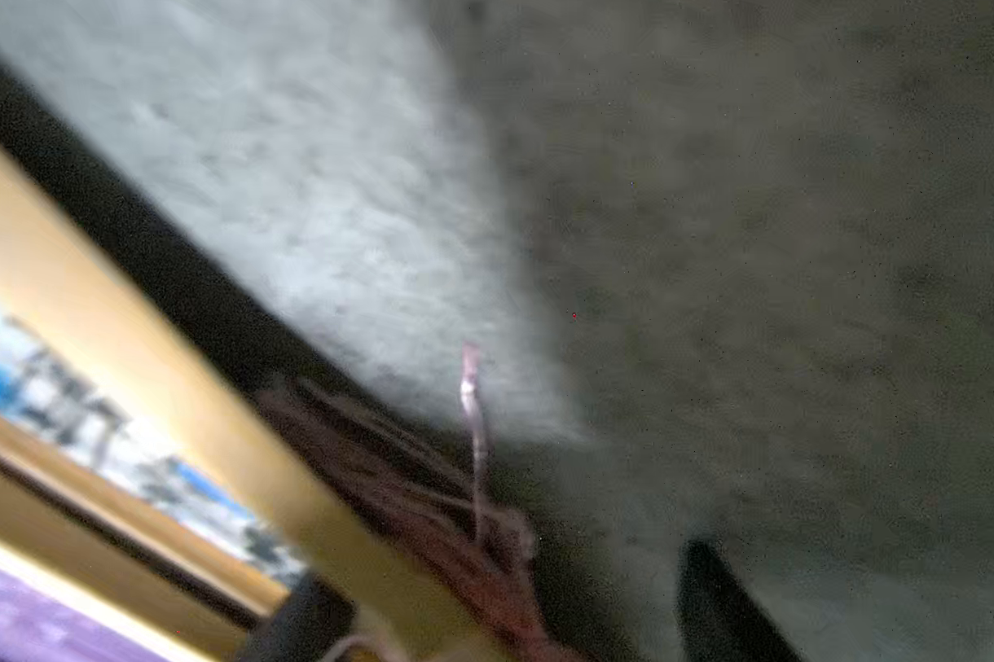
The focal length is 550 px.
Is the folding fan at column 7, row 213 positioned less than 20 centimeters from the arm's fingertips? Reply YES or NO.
YES

